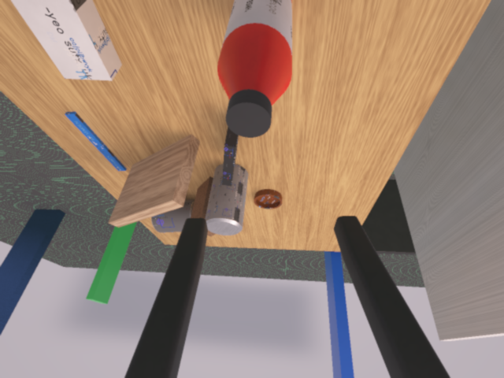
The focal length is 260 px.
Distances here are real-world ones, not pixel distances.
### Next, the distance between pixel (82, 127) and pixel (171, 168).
17.1 cm.

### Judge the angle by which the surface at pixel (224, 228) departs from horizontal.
0°.

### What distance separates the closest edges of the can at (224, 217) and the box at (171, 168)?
6.3 cm.

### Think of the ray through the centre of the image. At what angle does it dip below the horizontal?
33°.

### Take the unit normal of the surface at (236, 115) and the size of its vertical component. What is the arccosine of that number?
0°.

